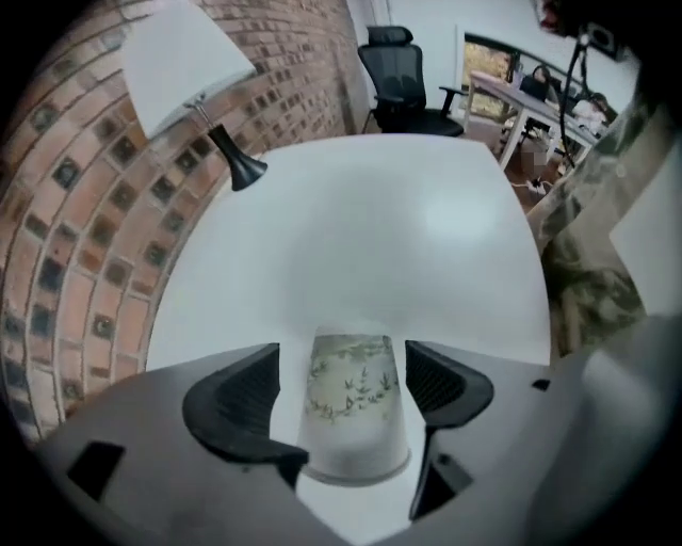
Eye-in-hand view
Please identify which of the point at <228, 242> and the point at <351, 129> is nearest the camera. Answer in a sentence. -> The point at <228, 242> is nearer.
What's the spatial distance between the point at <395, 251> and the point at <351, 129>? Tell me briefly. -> About 1.668 m, straight-line.
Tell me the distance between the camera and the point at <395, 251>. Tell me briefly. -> 0.160 m or so.
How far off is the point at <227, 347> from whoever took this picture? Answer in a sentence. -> Its depth is about 0.157 m.
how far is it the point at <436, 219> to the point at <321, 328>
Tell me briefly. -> roughly 0.172 m
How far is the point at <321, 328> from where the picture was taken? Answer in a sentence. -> It's roughly 0.145 m from the lens.
